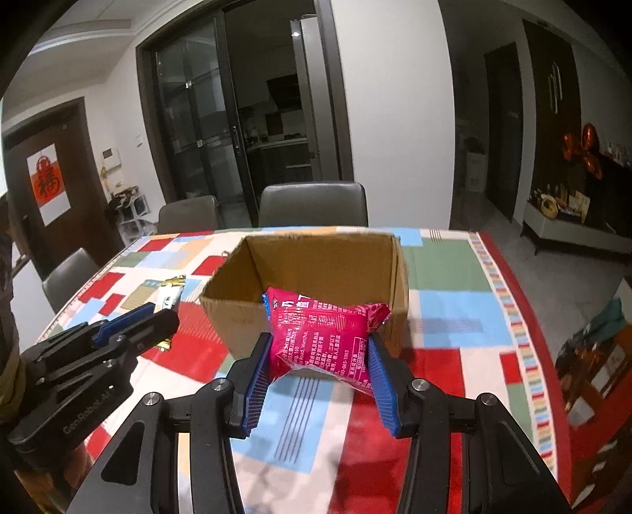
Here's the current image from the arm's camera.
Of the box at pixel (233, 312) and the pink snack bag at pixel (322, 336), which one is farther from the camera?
box
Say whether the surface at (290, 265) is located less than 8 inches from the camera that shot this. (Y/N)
N
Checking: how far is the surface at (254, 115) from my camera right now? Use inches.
127.0
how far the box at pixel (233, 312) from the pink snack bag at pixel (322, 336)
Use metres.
0.186
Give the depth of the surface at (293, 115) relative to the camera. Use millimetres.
3191
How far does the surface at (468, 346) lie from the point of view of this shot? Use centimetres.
32.2
